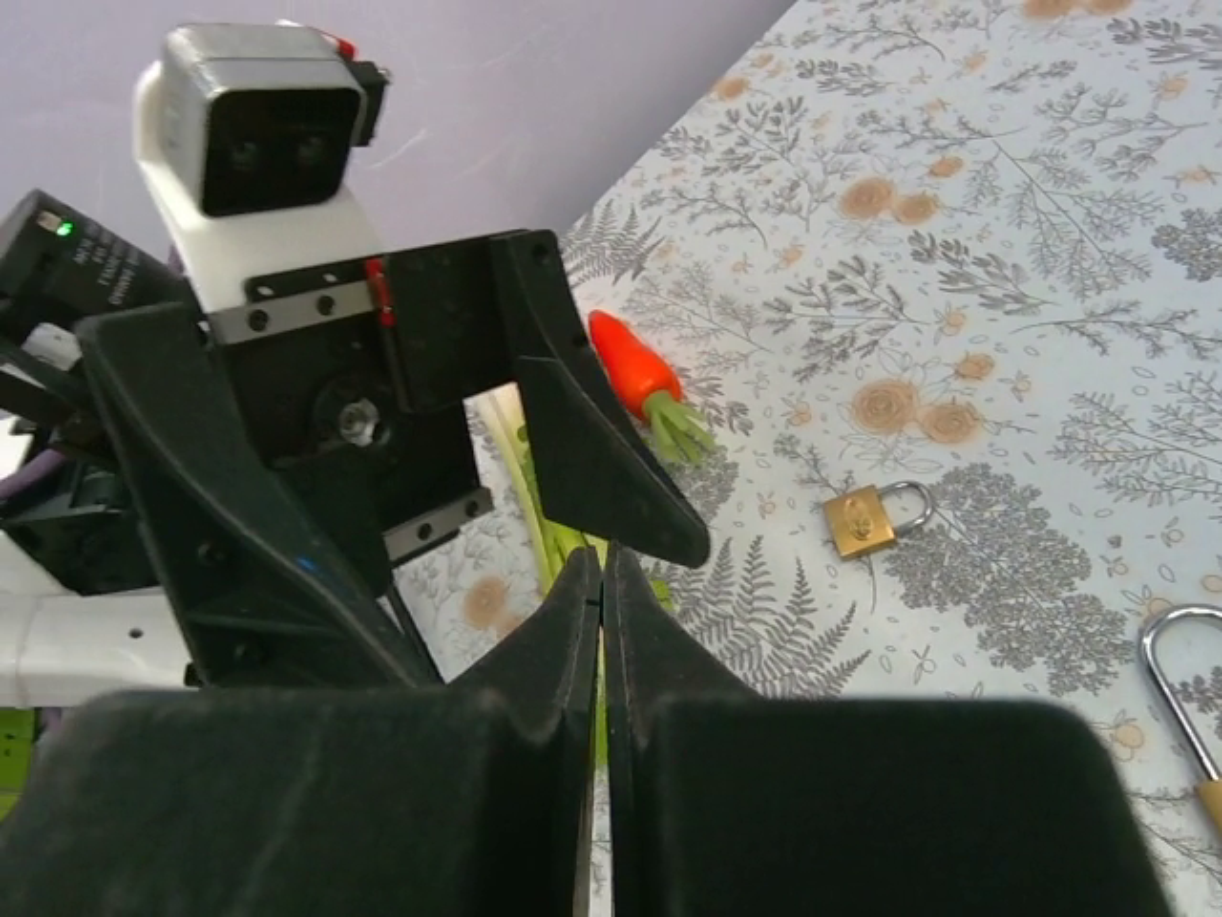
Find the true width of the smaller brass padlock at pixel <860, 520>. Report lengths in mm. Answer in JSON.
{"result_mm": 35}
Can you estimate how long the smaller brass padlock at pixel <860, 520> is? Report lengths in mm. Answer in JSON.
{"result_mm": 59}
